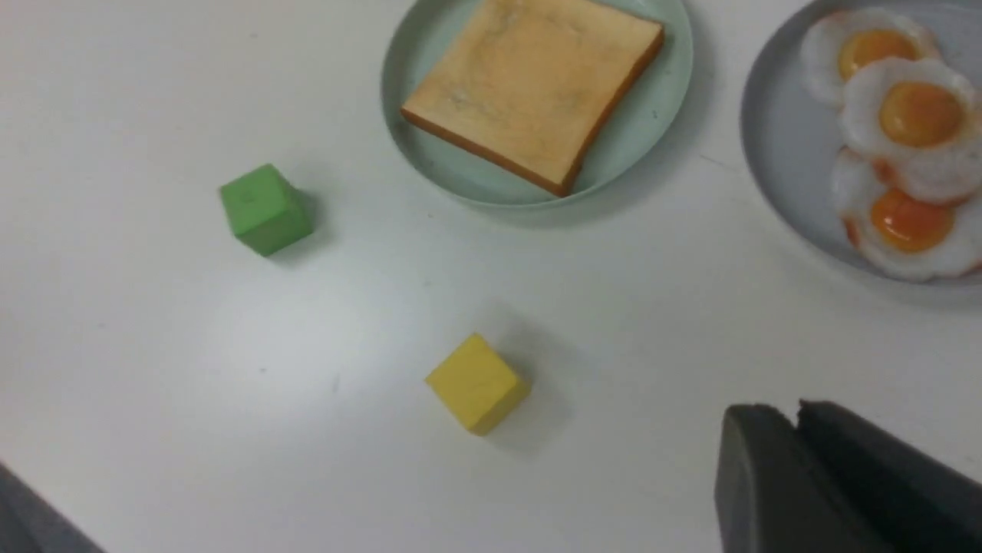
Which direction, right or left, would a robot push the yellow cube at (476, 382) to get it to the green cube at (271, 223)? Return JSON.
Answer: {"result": "left"}
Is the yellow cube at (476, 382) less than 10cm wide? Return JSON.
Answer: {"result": true}
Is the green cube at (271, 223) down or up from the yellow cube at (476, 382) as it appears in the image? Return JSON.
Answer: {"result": "up"}
